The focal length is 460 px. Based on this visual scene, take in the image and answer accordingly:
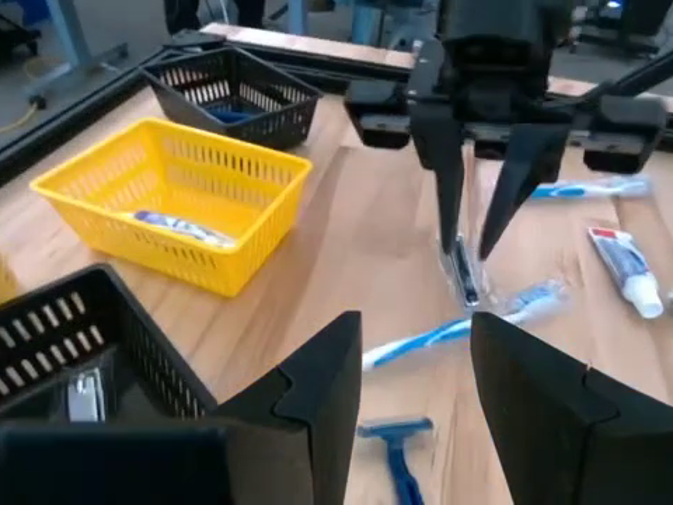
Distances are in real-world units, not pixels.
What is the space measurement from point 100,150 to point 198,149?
0.224ft

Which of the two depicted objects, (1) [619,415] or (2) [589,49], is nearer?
(1) [619,415]

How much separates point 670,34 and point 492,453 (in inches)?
166.72

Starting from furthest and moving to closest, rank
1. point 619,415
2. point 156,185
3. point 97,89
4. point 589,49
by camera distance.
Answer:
point 589,49 → point 97,89 → point 156,185 → point 619,415

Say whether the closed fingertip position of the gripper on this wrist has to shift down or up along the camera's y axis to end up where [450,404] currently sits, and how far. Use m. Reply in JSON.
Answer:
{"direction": "down", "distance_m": 0.069}

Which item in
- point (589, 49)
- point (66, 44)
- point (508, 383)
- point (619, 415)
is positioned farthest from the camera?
point (589, 49)

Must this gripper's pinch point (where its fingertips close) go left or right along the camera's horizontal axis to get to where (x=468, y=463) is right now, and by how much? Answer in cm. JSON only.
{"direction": "right", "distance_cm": 5.0}

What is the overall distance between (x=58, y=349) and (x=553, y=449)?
271mm

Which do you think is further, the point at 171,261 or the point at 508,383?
the point at 171,261

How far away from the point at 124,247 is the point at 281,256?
10.6 cm

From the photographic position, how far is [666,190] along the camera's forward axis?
436 millimetres

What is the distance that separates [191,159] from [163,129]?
0.101 feet

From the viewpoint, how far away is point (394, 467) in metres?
0.230

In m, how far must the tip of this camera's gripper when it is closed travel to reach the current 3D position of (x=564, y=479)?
0.050

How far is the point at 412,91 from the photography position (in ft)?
0.881

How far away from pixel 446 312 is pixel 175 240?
18.1 centimetres

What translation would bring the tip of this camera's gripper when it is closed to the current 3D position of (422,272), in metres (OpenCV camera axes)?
(0.045, -0.005, 0.231)

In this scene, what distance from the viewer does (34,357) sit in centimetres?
25.6

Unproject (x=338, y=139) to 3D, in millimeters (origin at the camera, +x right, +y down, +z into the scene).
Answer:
(3, -118, 479)

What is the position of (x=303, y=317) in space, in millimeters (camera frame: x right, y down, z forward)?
(-21, 43, 305)

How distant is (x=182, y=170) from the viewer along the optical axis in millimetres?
390

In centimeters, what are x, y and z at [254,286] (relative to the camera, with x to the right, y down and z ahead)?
(-5.6, 2.4, 32.4)

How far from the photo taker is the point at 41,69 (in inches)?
98.68

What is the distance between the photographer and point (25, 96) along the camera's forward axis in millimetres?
2248

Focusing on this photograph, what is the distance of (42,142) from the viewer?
0.434 metres

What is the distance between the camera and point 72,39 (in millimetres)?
2416
